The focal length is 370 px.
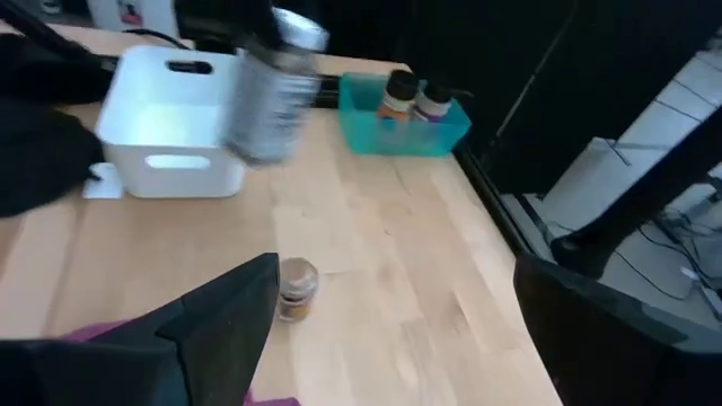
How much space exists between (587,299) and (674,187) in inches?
66.60

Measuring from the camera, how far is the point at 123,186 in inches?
15.72

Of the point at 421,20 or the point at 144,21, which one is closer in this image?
the point at 421,20

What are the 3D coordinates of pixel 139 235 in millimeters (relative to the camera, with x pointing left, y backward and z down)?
(229, -368, 30)

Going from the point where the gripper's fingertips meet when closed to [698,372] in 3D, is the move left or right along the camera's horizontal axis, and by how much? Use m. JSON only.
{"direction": "right", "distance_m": 0.039}

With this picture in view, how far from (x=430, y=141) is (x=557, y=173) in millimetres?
1667

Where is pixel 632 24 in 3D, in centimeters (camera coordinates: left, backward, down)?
(-100.2, -135.1, -67.8)

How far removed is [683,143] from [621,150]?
1597mm

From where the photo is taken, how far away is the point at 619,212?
1511 millimetres

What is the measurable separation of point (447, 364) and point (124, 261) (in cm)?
32.7

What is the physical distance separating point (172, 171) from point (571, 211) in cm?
212.9

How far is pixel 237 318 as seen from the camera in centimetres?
7.8

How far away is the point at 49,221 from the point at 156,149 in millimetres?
129

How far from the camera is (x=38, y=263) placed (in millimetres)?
325

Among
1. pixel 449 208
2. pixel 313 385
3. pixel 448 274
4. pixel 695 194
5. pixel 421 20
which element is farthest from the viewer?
pixel 695 194

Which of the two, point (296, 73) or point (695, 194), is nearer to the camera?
point (296, 73)

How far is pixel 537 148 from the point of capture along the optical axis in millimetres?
1736

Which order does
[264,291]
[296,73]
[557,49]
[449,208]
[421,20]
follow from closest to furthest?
[264,291], [296,73], [449,208], [421,20], [557,49]

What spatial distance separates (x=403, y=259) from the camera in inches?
16.91

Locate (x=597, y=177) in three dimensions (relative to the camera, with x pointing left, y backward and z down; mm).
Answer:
(-1501, -2335, -179)

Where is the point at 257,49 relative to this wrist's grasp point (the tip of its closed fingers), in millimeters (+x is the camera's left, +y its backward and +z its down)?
(77, -119, -117)

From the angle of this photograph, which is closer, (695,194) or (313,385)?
(313,385)

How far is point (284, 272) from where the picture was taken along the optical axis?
0.314 meters

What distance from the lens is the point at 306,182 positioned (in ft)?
1.565

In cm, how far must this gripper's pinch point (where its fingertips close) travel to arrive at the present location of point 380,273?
30.5

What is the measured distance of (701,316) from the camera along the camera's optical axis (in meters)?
1.703

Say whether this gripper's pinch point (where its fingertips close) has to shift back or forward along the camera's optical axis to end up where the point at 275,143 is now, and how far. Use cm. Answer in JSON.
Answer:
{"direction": "forward", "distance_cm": 14.0}
